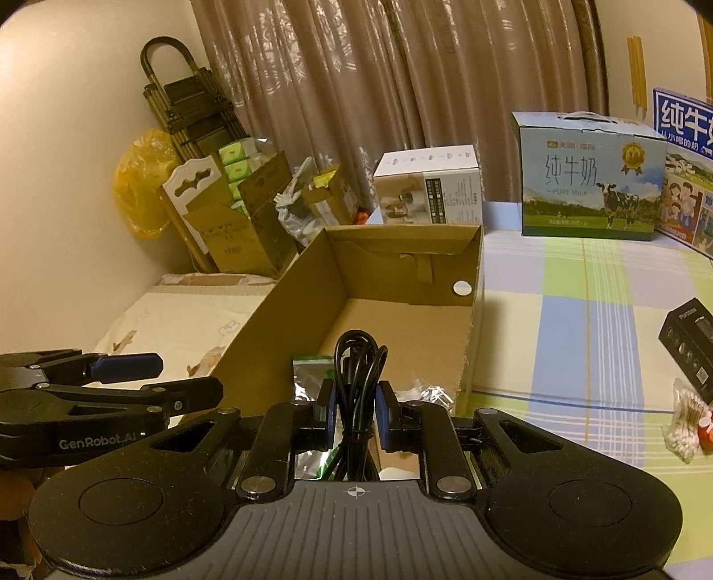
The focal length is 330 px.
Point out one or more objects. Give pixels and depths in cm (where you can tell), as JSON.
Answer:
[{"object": "small black box", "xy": [691, 348]}, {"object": "checked tablecloth", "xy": [579, 321], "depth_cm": 36.8}, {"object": "coiled black cable", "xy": [357, 379]}]

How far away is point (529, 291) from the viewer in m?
0.43

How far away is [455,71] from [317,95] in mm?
662

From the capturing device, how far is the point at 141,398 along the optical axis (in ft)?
0.40

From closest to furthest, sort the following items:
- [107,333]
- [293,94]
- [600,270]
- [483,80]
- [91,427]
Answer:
[91,427], [600,270], [483,80], [107,333], [293,94]

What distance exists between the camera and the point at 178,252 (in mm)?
1507

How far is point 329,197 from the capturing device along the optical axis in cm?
106.0

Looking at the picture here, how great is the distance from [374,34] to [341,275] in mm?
1248

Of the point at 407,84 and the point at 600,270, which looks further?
the point at 407,84

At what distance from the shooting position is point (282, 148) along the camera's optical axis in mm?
1623

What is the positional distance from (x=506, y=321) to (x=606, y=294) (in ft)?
0.56

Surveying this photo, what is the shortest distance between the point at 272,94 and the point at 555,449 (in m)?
1.85

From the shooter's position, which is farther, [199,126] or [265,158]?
[199,126]

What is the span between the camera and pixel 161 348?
40.88 inches

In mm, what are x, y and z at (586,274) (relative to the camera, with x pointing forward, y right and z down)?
(421, 354, -53)

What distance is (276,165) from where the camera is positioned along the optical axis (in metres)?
1.20

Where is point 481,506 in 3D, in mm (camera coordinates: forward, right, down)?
(51, 23, 37)

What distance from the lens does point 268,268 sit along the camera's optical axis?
119.3cm
